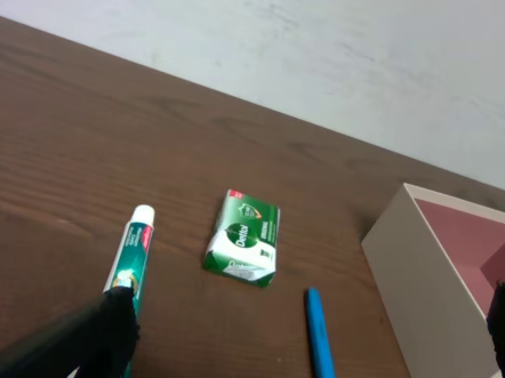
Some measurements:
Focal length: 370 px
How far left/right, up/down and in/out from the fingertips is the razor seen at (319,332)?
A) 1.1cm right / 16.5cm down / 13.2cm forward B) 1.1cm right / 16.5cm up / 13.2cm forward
A)
